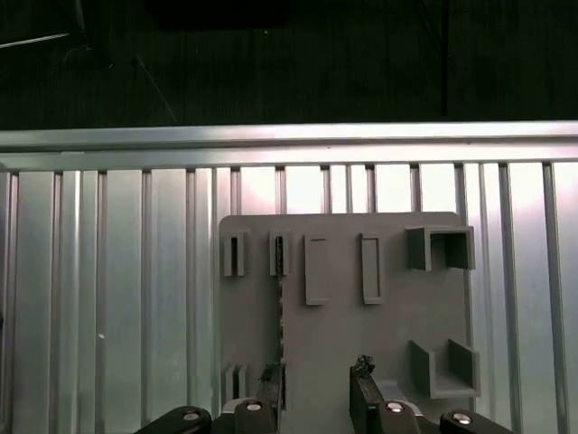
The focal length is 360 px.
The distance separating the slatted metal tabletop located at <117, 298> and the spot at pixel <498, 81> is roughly 124.9 centimetres.
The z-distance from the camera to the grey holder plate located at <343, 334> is 30.2 centimetres.
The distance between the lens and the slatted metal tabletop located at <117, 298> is 31.0 centimetres.
